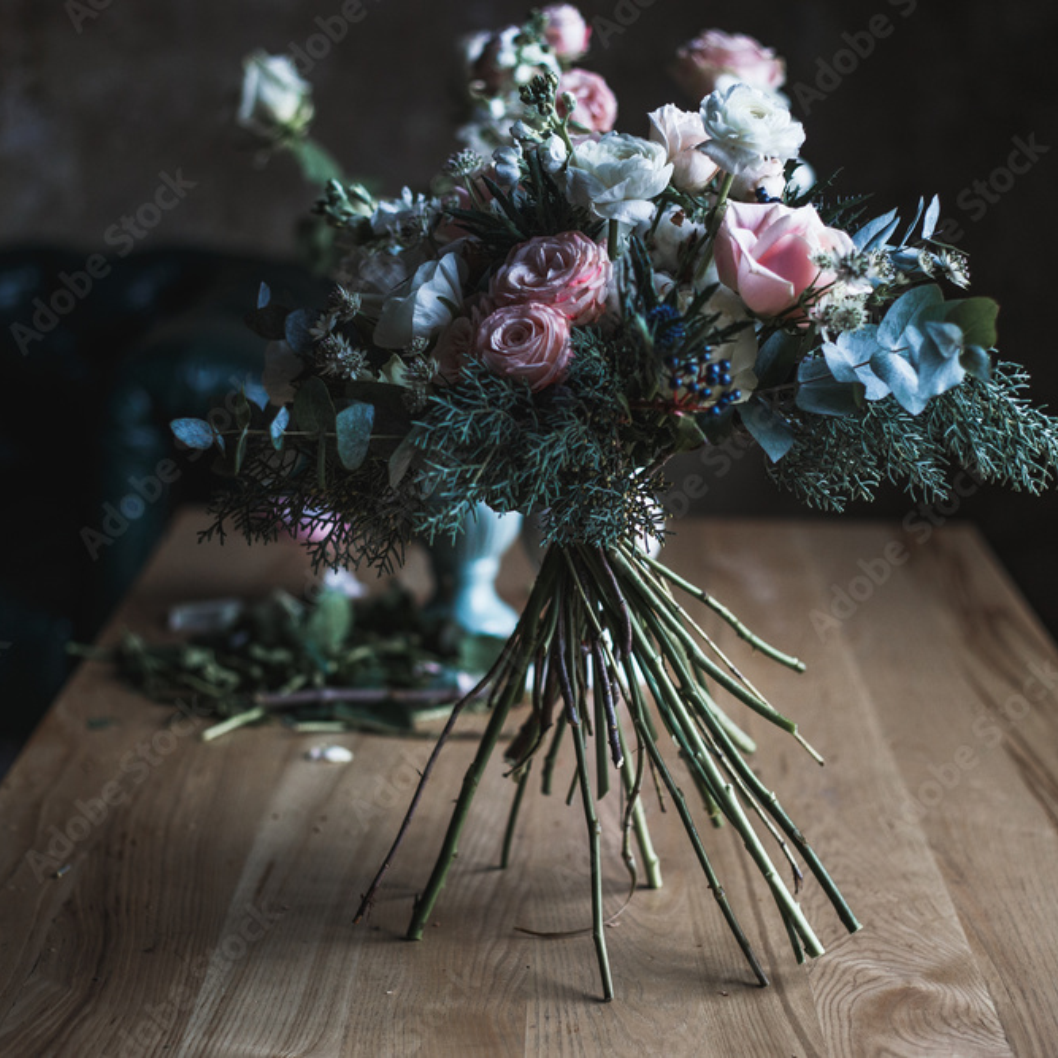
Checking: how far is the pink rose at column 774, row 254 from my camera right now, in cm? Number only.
79.3
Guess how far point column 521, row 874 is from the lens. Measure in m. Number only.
0.980
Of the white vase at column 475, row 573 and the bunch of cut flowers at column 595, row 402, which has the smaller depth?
bunch of cut flowers
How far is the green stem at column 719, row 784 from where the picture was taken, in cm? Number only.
90.0
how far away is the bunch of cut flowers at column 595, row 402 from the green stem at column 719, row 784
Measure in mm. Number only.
209
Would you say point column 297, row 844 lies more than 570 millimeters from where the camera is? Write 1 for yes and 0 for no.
1
